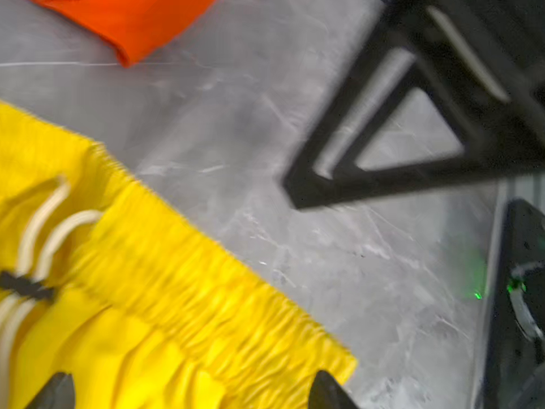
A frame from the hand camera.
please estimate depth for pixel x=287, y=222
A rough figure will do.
Around 0.30 m.
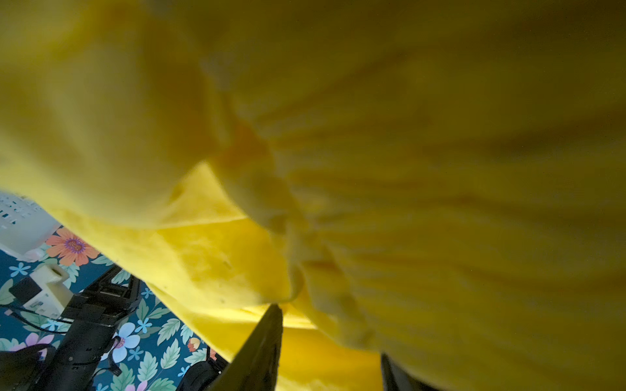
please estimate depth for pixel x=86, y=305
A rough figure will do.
Around 0.33 m.
